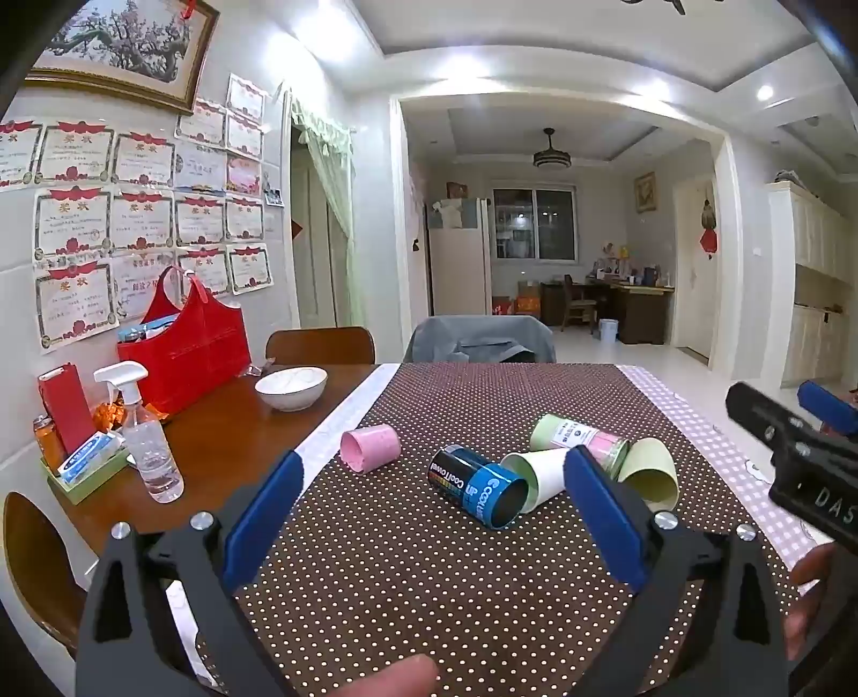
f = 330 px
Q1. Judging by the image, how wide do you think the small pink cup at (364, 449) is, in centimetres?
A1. 6.0 cm

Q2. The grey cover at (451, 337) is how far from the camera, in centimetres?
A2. 114.3 cm

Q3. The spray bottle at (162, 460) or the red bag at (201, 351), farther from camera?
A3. The red bag

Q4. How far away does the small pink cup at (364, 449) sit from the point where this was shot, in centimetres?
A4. 43.1 cm

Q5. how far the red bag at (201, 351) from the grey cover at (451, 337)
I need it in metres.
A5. 0.807 m

